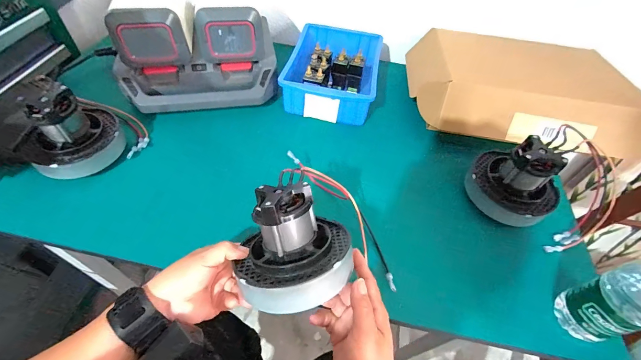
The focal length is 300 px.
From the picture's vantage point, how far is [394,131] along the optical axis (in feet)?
1.953

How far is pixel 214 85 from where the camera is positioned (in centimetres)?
57.7

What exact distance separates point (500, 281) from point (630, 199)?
0.507 m

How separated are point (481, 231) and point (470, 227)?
16mm

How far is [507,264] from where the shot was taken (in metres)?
0.434

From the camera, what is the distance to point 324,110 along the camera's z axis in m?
0.570

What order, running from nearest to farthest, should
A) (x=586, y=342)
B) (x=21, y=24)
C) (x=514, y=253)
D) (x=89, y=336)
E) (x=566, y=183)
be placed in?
(x=89, y=336) < (x=586, y=342) < (x=514, y=253) < (x=21, y=24) < (x=566, y=183)

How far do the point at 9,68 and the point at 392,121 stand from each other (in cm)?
75.8

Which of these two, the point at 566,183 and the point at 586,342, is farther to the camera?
the point at 566,183

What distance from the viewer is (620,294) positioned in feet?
1.056

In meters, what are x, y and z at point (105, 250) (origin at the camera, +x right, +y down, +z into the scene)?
(-0.406, 0.133, 0.566)

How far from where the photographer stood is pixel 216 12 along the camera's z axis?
1.634 feet

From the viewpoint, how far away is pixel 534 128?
1.681 feet

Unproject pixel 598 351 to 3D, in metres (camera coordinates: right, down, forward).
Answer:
(0.335, 0.207, 0.362)

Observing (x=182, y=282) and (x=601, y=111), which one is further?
(x=601, y=111)

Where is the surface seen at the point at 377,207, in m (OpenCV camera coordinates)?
(0.092, 0.044, 0.482)

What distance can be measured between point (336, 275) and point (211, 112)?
399mm

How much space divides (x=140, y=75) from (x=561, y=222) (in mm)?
732

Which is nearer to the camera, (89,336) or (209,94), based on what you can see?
(89,336)

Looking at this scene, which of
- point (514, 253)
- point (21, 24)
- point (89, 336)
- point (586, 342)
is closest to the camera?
point (89, 336)

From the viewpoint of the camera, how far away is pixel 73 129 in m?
0.434

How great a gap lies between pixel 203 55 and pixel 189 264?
399 mm

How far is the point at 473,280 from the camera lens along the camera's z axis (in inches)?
17.16
